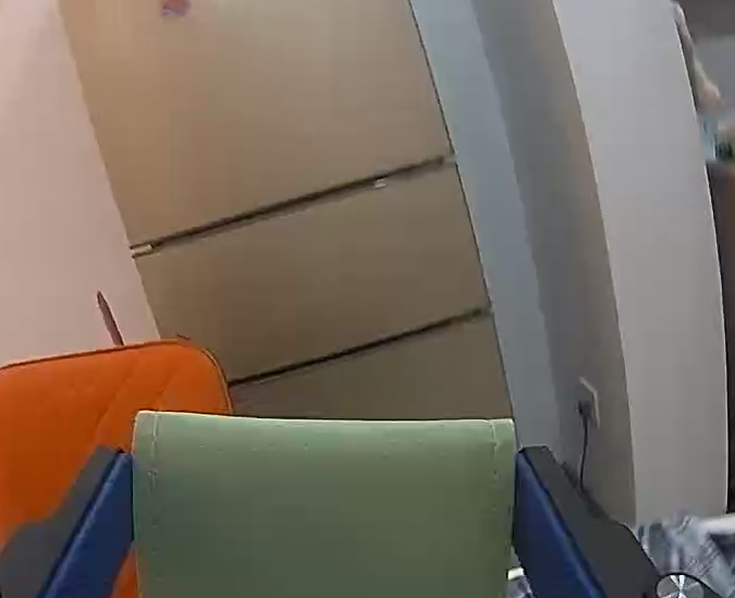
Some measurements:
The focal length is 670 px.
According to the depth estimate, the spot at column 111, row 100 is 93.3 centimeters from the camera.
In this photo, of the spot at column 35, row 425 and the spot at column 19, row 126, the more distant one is the spot at column 19, row 126.
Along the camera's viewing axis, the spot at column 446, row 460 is 11.3 centimeters out.
